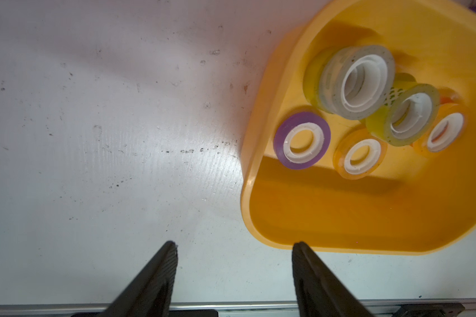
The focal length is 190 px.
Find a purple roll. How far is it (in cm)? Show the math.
Position in the image: (304, 120)
Edge pixels: (280, 161), (323, 119)
Span in pixels = √((323 − 280)² + (161 − 119)²) = 60 px
Real span ≈ 5.3 cm
Depth = focal length × real span ÷ span in pixels = 190 × 5.3 ÷ 60 = 16.8 cm
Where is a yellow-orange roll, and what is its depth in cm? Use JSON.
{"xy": [353, 171], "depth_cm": 20.2}
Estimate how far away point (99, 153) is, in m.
0.160
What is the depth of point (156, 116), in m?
0.154
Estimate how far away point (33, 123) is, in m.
0.142
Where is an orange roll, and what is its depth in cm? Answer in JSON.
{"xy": [446, 130], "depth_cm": 19.5}
